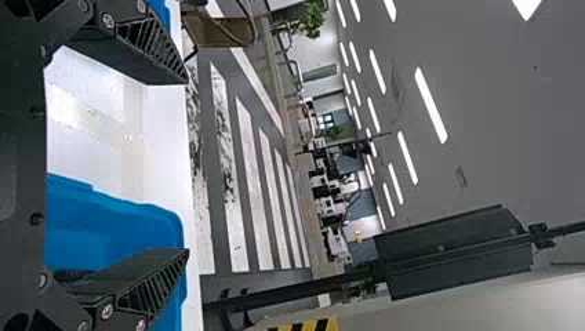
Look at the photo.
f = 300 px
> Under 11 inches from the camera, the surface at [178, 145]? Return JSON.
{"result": false}
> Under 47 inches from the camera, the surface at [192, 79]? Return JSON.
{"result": false}
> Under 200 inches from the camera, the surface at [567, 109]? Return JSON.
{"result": true}
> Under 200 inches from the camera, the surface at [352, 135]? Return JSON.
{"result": false}
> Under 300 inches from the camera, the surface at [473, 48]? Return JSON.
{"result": true}
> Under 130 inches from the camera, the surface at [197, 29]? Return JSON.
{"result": true}
